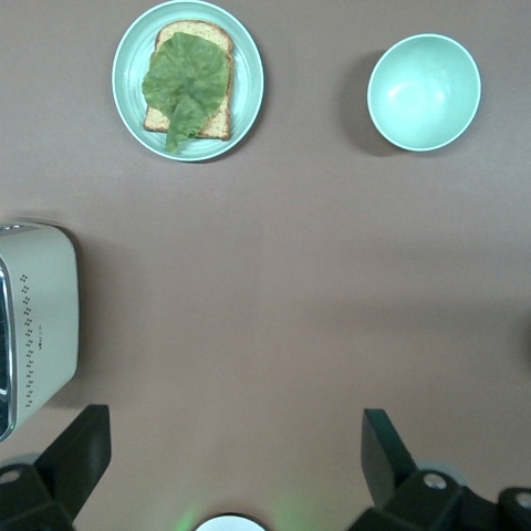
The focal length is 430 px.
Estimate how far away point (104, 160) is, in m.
0.604
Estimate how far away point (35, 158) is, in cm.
60.8
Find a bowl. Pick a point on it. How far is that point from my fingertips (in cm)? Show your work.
Where the fingertips would meet: pixel (236, 432), depth ≈ 16.4 cm
Bowl: pixel (426, 82), depth ≈ 54.8 cm
Forward = object depth − fingertip depth = 54.8 − 16.4 = 38.4 cm
Right of the fingertips ≈ 22.0 cm
Down from the fingertips ≈ -30.4 cm
Total distance = √(forward² + right² + down²) = √(38.4² + 22.0² + (-30.4)²) = 53.7 cm
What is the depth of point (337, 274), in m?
0.619
